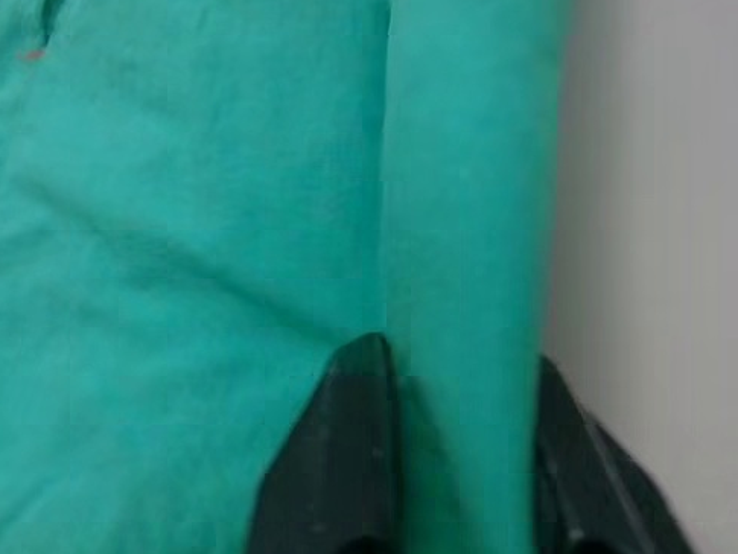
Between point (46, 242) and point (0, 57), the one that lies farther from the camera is point (0, 57).
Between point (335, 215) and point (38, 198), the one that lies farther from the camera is point (38, 198).
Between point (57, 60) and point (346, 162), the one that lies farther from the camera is point (57, 60).
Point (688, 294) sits 94 mm from the camera.
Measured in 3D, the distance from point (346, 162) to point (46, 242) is 75 mm.
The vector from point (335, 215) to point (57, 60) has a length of 99 mm.
